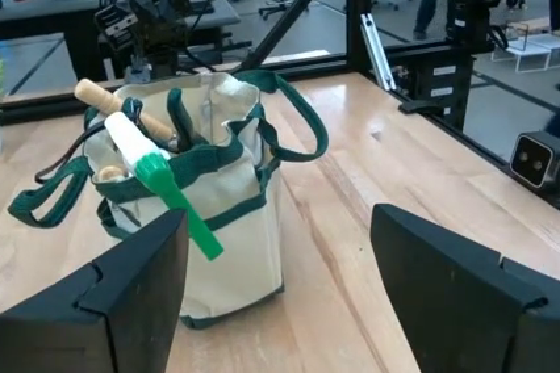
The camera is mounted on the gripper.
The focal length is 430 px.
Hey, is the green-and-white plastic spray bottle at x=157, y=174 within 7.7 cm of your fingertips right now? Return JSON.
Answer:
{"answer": false}
